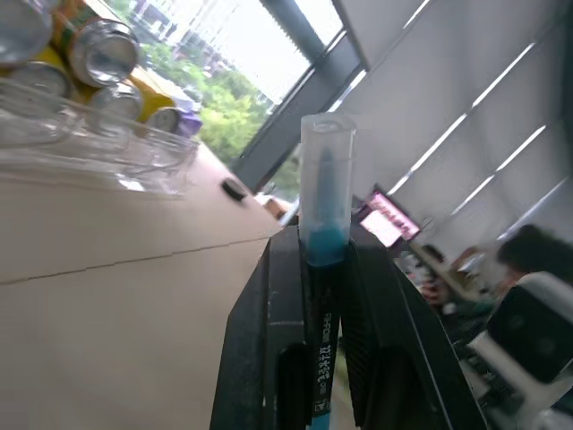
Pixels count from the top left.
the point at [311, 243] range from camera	0.077 m.
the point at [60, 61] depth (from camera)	0.278 m.
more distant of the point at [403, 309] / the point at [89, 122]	The point at [89, 122].
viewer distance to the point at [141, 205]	0.375 m.
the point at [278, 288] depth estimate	0.069 m.
